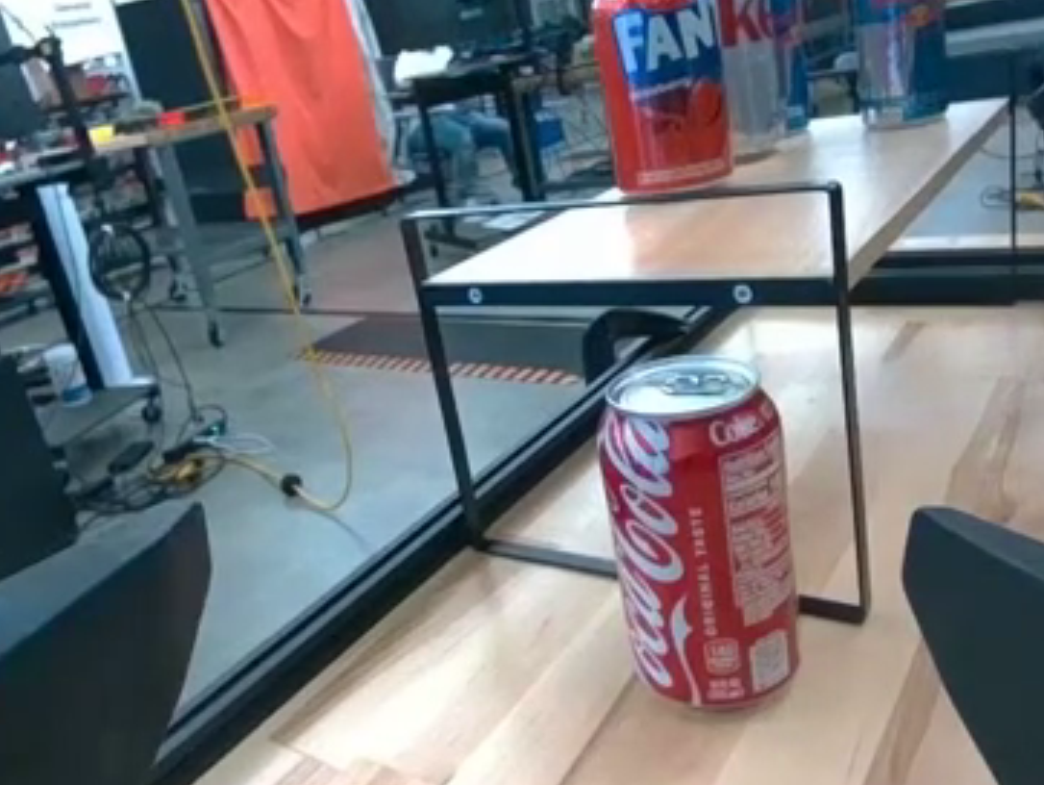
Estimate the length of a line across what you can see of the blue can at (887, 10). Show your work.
Physical span ≈ 5.0 cm
Opposite edges: (856, 12), (942, 8)
Apparent span = √((942 − 856)² + (12 − 8)²) = 86 px
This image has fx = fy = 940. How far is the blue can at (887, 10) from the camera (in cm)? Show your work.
Depth = focal length × physical span ÷ apparent span = 940 × 5.0 ÷ 86 = 54.7 cm
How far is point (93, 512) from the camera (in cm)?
295.9
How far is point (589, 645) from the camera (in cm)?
41.6
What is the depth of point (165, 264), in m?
5.045
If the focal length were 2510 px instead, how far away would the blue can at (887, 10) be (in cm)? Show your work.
Depth = focal length × physical span ÷ apparent span = 2510 × 5.0 ÷ 86 = 145.9 cm
